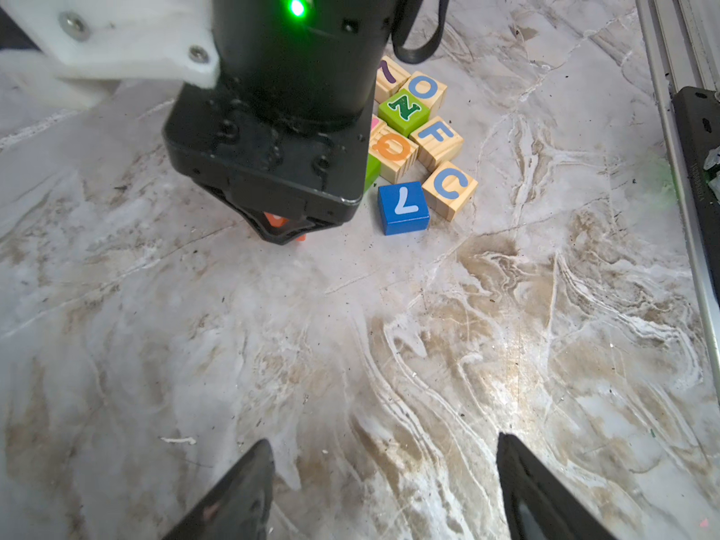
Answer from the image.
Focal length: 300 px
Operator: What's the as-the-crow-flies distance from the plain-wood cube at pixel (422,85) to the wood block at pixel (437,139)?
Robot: 5 centimeters
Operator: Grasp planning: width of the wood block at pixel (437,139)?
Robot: 3 centimeters
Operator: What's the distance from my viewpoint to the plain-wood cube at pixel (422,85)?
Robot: 24 centimeters
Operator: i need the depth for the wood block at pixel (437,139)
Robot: 23 centimeters
